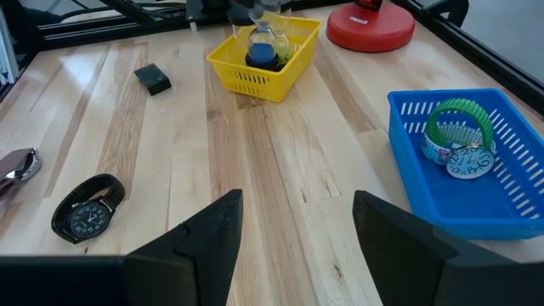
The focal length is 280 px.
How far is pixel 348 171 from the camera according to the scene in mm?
297

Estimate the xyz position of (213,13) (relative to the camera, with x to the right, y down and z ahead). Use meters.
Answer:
(-0.118, -0.285, 0.549)

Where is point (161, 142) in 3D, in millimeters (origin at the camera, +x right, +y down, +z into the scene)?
(-139, -17, 346)

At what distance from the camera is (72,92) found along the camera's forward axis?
0.437 m

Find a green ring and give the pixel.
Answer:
(460, 119)

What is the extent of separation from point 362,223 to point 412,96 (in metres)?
0.239

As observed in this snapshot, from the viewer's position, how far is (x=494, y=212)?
0.250m

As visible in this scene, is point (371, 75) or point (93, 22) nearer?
point (371, 75)

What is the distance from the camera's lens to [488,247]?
233mm

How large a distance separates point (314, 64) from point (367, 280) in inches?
12.92

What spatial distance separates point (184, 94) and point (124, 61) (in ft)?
0.571

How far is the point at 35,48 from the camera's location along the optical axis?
0.533 metres

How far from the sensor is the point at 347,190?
0.281 meters

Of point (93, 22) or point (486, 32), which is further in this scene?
point (486, 32)

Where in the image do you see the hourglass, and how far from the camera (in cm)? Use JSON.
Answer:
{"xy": [261, 47], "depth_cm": 34.6}

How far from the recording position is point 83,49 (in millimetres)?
532

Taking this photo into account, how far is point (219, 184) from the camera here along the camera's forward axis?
0.298 meters

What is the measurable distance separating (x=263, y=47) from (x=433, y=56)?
27.5 cm

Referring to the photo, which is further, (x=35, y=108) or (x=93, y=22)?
(x=93, y=22)
